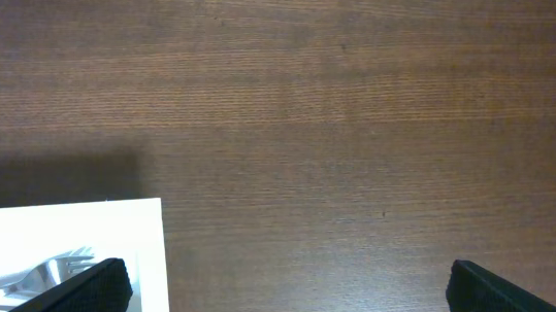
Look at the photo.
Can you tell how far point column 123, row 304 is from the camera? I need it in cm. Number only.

9.4

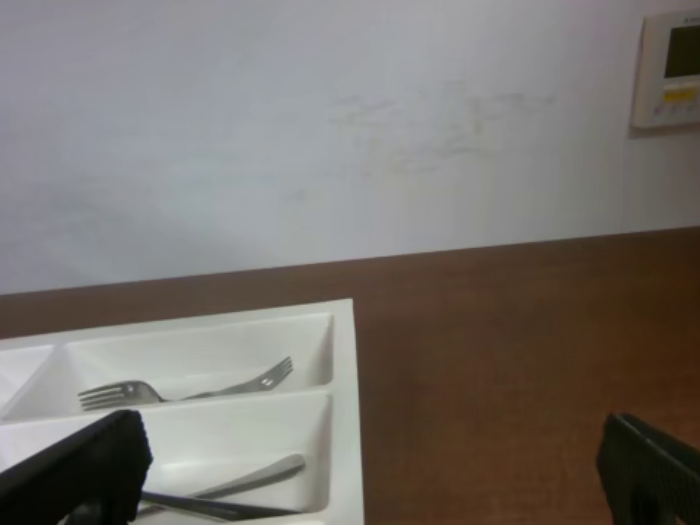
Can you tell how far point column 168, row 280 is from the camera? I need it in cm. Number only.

64.5

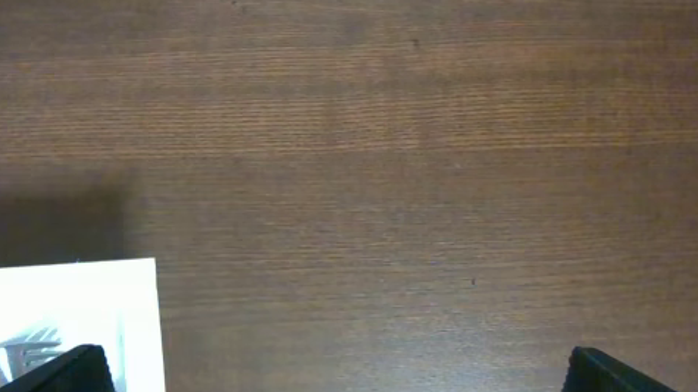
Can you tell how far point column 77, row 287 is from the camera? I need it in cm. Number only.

22.9

